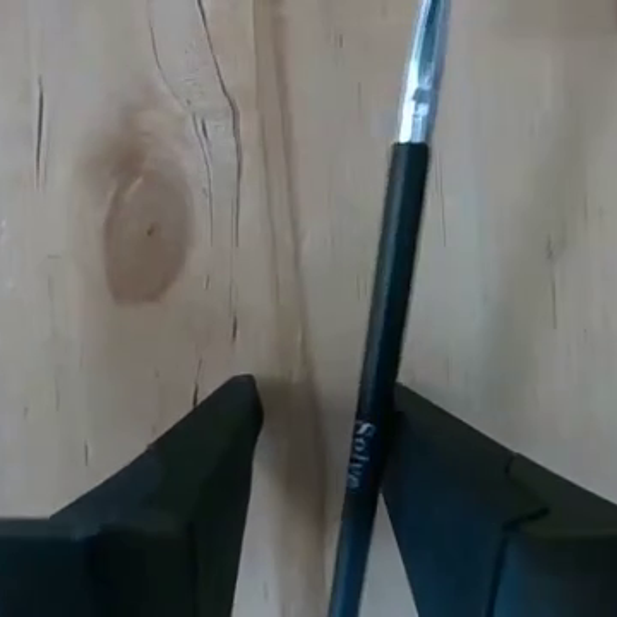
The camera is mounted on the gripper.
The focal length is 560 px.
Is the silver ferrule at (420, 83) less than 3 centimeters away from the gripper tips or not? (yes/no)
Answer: No
